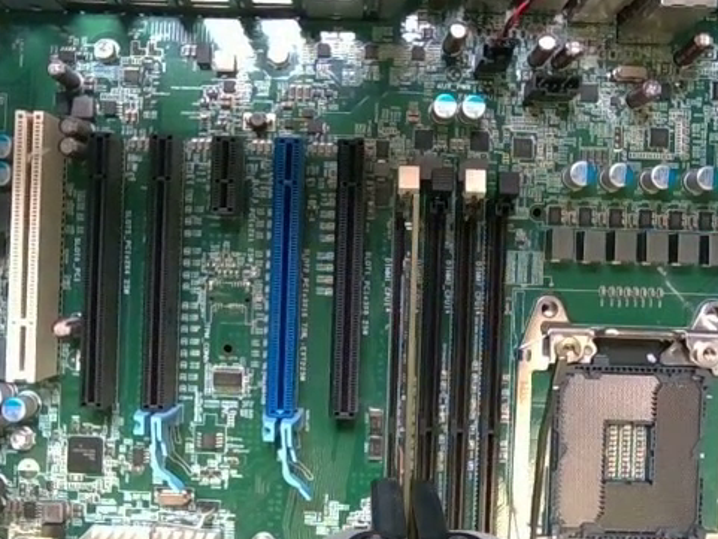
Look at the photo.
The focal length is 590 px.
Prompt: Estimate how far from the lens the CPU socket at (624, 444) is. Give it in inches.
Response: It's about 7.8 inches away.

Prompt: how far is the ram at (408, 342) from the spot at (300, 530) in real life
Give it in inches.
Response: Looks like 2.9 inches.

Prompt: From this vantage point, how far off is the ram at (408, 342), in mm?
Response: Roughly 194 millimetres from the viewpoint.

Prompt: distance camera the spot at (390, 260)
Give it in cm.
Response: About 19.9 centimetres.

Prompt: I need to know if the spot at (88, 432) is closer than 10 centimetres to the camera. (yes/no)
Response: No

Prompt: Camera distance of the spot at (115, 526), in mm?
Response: It's about 197 millimetres away.

